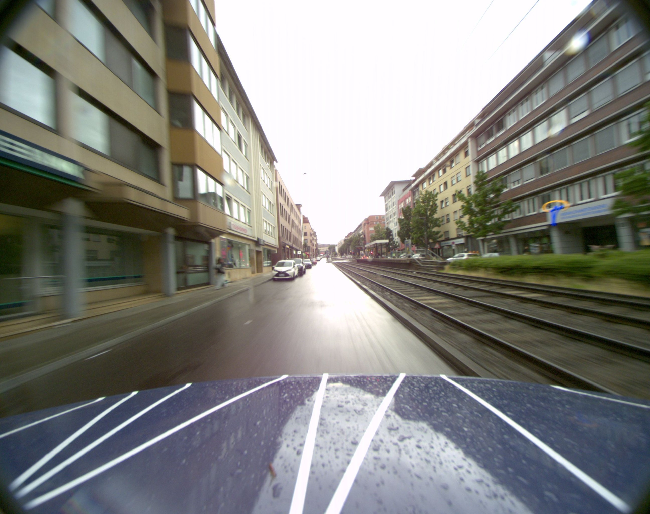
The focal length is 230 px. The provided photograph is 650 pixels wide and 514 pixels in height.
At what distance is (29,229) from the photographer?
5.75m

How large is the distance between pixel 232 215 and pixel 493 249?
122ft

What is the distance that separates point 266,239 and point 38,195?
20.4 metres

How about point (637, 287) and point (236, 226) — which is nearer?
point (637, 287)

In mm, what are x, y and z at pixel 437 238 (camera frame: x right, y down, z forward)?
(17439, -3395, 35920)

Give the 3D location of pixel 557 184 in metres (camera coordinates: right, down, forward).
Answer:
(19.46, -6.27, 19.18)

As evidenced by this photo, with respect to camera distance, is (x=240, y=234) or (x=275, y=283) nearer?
(x=275, y=283)

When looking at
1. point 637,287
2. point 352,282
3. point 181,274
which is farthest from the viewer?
point 352,282

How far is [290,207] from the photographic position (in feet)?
143

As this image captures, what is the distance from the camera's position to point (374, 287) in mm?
11960

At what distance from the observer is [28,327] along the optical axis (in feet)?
16.4

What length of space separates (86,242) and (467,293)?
13.8 meters

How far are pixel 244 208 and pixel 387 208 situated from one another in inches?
2369

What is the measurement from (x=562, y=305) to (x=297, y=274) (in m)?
15.2

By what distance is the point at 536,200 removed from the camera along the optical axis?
71.2ft

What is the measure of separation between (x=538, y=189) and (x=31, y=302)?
3162 cm

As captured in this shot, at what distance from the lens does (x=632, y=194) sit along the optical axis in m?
12.6

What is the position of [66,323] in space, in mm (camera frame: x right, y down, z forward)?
(-6404, 1566, 5626)

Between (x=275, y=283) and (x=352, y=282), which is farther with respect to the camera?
(x=275, y=283)

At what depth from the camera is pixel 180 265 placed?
10344mm

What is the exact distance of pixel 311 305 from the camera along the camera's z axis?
26.3ft

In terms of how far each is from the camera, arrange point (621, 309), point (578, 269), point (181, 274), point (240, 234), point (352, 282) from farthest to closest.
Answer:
point (240, 234), point (352, 282), point (181, 274), point (578, 269), point (621, 309)

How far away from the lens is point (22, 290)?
18.1 feet
